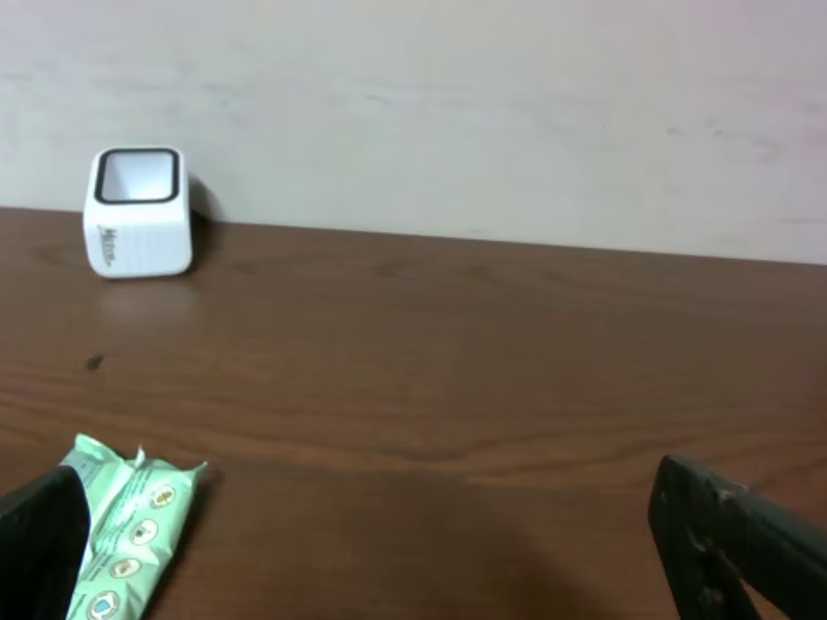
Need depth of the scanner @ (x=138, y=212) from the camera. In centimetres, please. Roughly 47.6 centimetres.
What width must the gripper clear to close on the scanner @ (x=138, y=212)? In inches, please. Roughly 3.5 inches.
